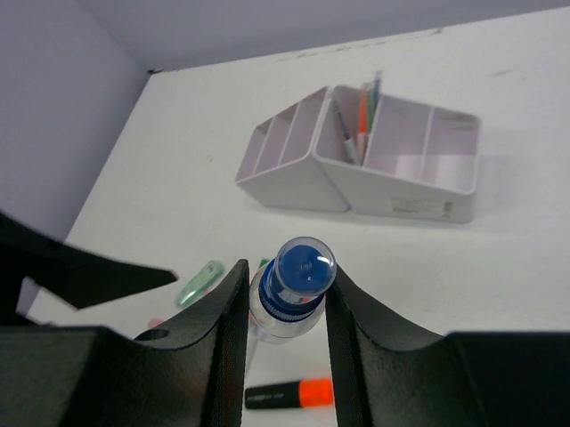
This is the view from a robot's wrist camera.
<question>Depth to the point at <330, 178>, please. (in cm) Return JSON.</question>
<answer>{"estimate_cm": 38.2}</answer>
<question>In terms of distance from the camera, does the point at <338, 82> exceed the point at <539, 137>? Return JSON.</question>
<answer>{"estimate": true}</answer>
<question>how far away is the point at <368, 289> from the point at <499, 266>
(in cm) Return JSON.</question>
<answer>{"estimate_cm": 13.8}</answer>
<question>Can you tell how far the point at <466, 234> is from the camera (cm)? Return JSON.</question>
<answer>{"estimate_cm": 38.5}</answer>
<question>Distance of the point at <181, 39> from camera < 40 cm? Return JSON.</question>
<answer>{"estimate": false}</answer>
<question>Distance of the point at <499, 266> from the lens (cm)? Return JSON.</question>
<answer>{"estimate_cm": 35.8}</answer>
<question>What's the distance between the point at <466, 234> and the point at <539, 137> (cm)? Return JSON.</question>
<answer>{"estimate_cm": 14.3}</answer>
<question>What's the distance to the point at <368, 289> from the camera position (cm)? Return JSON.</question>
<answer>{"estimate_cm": 40.5}</answer>
